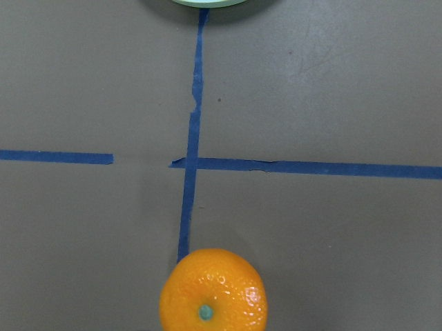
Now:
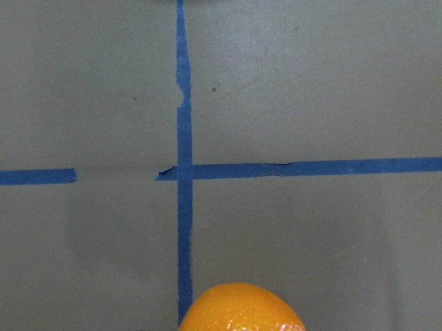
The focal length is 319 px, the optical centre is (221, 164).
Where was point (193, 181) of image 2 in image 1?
[197, 169]
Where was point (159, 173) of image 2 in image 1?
[172, 162]
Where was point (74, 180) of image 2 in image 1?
[112, 162]
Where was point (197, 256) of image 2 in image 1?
[194, 228]
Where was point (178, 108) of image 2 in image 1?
[191, 113]
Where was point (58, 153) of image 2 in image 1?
[102, 142]
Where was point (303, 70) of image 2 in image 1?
[293, 87]
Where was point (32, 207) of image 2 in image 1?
[81, 180]
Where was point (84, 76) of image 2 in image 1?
[125, 86]
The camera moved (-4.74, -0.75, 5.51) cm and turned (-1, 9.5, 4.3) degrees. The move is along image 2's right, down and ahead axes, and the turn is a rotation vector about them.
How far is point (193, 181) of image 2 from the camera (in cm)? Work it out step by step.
Match in image 1: (197, 169)
Lens distortion: small
With the camera's turn undone = (197, 169) rotated by (1, -9.5, -4.3) degrees = (143, 167)
Parallax in x = 143 − 193 = -50 px
Pixels from centre = 143 − 221 = -78 px
Depth = (focal length × move right − pixels from centre × move ahead) ÷ parallax = (319 × (-4.74) − (-78) × 5.51) ÷ (-50) = (-1512.06 − (-429.78)) ÷ (-50) = -1082.28 ÷ (-50) = 21.6 cm
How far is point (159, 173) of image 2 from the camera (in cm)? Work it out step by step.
Match in image 1: (172, 162)
Lens distortion: small
With the camera's turn undone = (172, 162) rotated by (1, -9.5, -4.3) degrees = (116, 162)
Parallax in x = 116 − 159 = -43 px
Pixels from centre = 116 − 221 = -105 px
Depth = (focal length × move right − pixels from centre × move ahead) ÷ parallax = (319 × (-4.74) − (-105) × 5.51) ÷ (-43) = (-1512.06 − (-578.55)) ÷ (-43) = -933.51 ÷ (-43) = 21.7 cm
